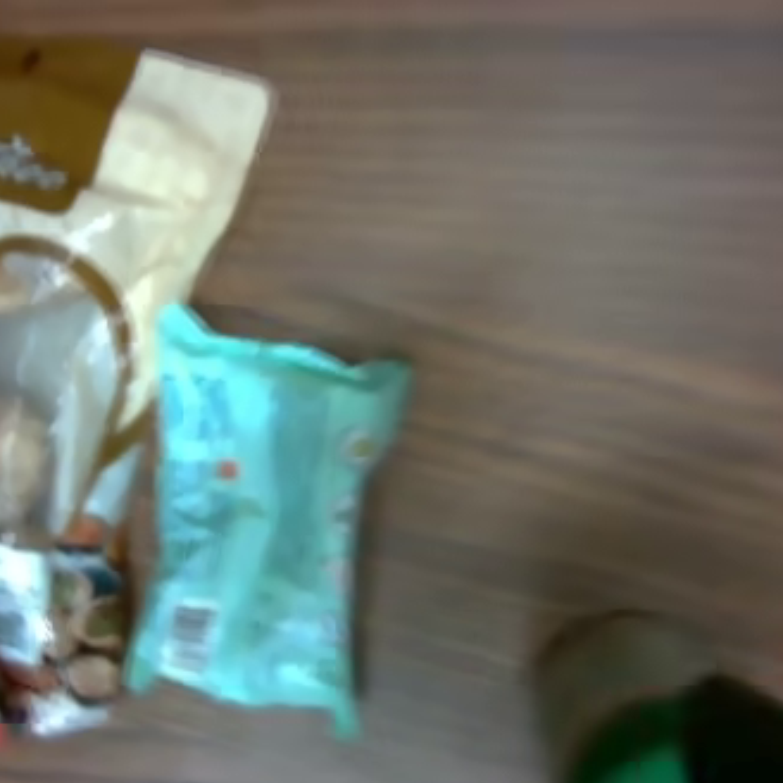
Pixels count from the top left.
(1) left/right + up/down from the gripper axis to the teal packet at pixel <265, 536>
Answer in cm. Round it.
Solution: 2 cm left and 6 cm down
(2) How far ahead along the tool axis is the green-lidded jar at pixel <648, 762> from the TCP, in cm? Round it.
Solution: 5 cm
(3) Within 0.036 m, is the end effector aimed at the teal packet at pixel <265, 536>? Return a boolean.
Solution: False
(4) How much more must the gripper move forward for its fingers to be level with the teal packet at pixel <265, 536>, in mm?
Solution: 126 mm
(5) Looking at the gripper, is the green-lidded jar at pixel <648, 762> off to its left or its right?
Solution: Right
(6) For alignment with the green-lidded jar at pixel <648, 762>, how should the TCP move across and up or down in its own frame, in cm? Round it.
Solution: 7 cm right and 7 cm down
